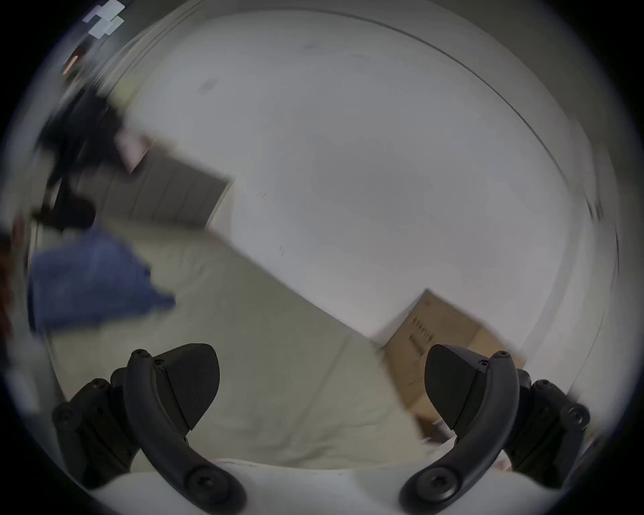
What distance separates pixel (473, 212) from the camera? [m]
1.023
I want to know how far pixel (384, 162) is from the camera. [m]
1.075
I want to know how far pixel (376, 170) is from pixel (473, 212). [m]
0.743
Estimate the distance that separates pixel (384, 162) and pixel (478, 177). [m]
0.741
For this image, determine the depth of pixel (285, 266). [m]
1.200
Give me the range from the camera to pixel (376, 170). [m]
1.086
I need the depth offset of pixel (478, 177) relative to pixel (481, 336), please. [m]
0.479
